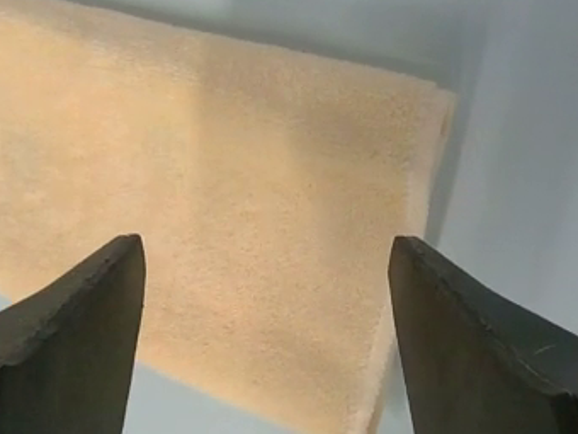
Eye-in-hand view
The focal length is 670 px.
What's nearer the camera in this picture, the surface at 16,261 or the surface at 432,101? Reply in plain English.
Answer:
The surface at 432,101, I think.
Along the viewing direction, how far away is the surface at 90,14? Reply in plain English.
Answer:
It's 10.1 inches away.
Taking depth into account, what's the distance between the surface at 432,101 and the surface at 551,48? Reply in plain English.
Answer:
Looks like 1.5 inches.
